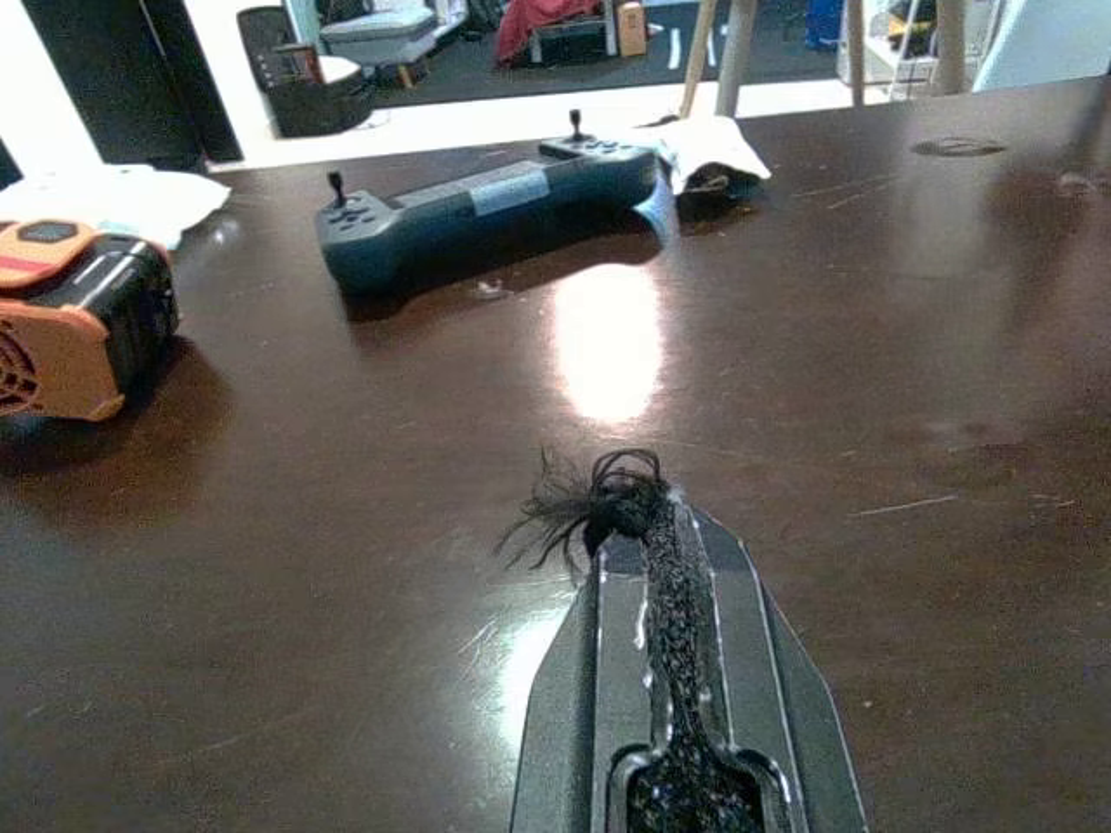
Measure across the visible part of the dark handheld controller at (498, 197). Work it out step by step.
Actual span ~ 17.9 cm
Edge pixels: (319, 243), (653, 159)
Span in pixels = sqrt((653 - 319)**2 + (243 - 159)**2) = 344 px
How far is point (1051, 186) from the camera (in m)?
0.367
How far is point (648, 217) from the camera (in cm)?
39.5
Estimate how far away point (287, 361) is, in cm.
31.4
